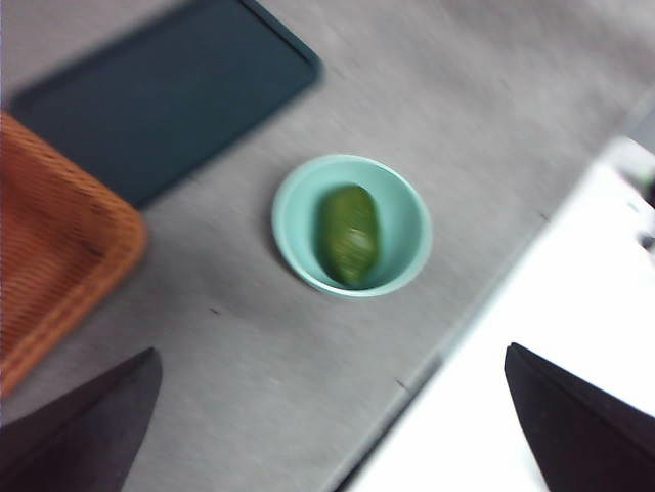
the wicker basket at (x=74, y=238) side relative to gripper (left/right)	Left.
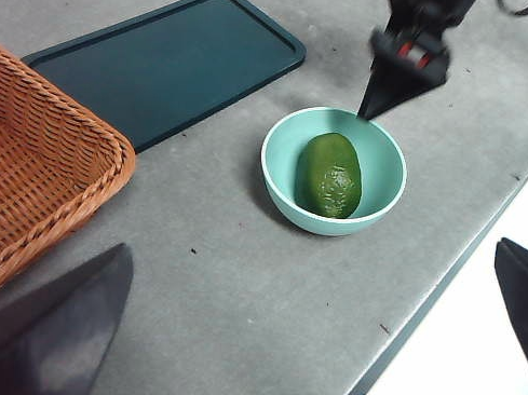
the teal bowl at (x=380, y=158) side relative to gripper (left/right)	Right.
